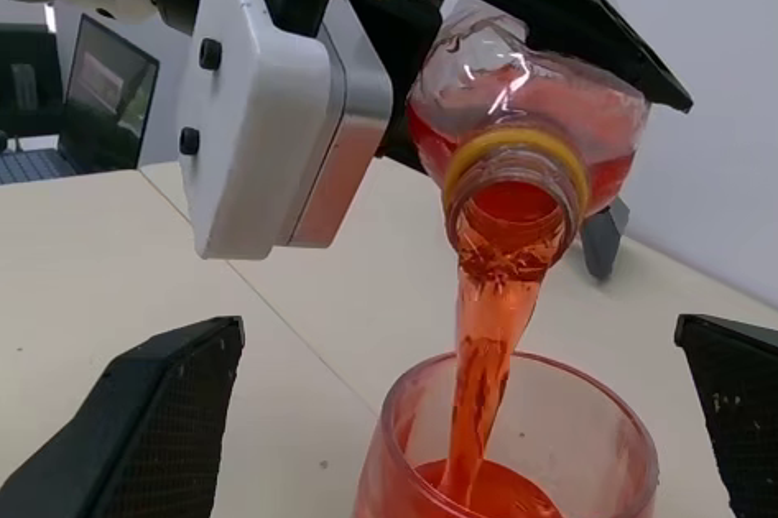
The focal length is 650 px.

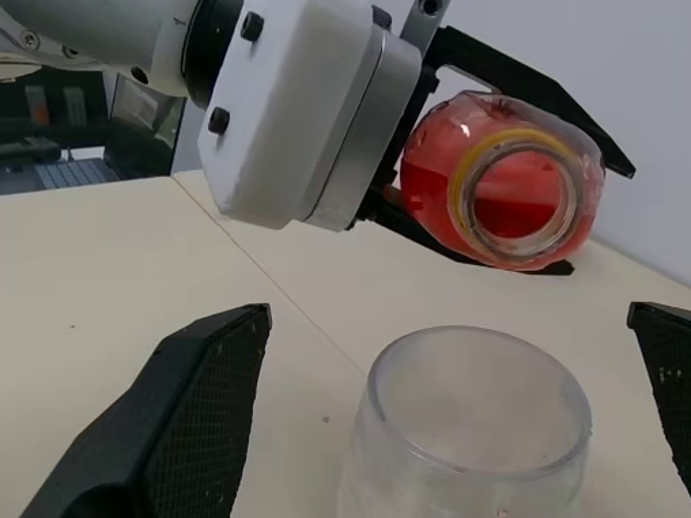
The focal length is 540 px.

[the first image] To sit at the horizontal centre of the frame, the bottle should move left.
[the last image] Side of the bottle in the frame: right.
